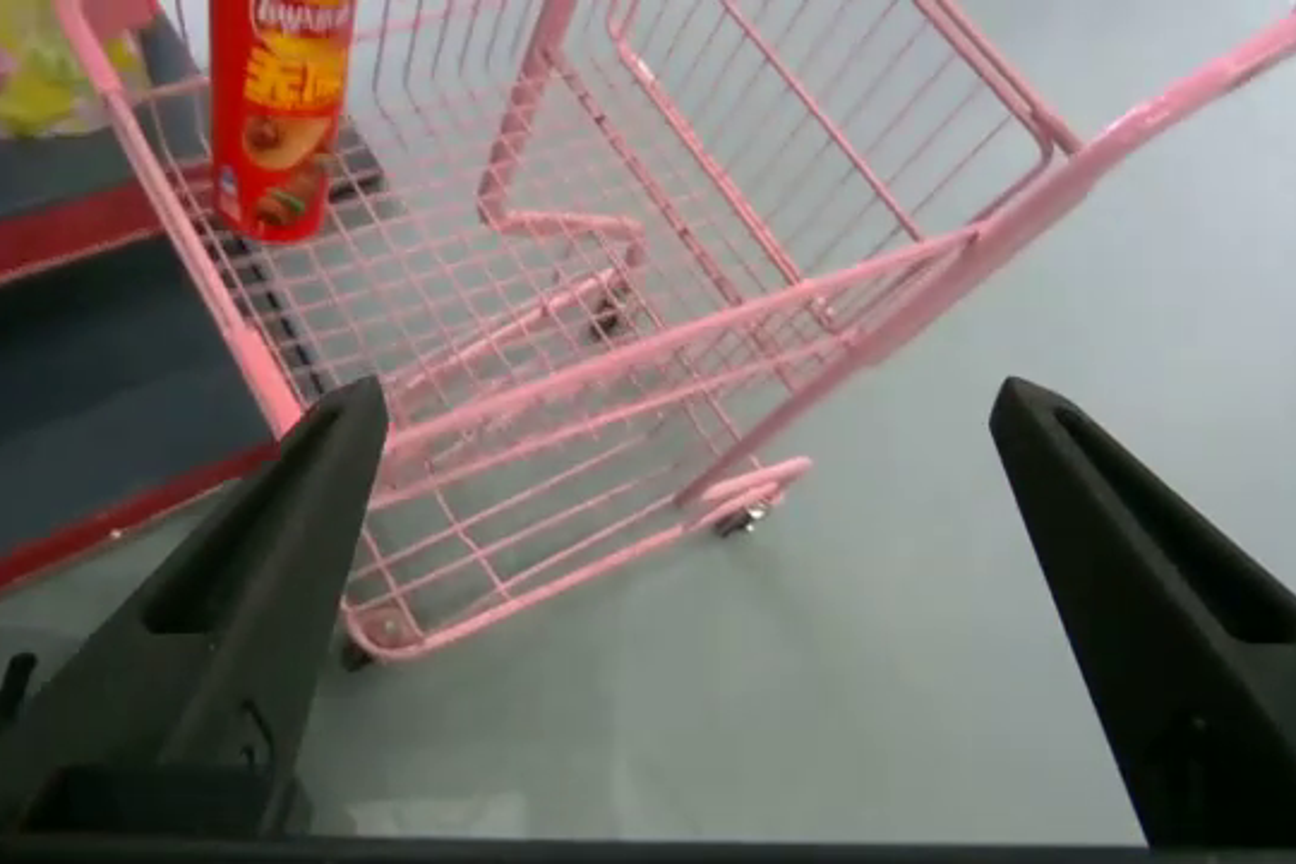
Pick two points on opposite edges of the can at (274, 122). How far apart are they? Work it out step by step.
True span ≈ 6.5 cm
Opposite edges: (212, 122), (337, 122)
Span in pixels = 337 − 212 = 125 px
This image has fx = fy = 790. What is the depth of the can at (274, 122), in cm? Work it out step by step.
Distance from the camera = focal length × true span ÷ span in pixels = 790 × 6.5 ÷ 125 = 41.1 cm
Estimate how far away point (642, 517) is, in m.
1.077
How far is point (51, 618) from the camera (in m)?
0.902
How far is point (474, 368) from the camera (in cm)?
108.3
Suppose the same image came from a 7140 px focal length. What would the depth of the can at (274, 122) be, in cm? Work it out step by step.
Distance from the camera = focal length × true span ÷ span in pixels = 7140 × 6.5 ÷ 125 = 371.3 cm
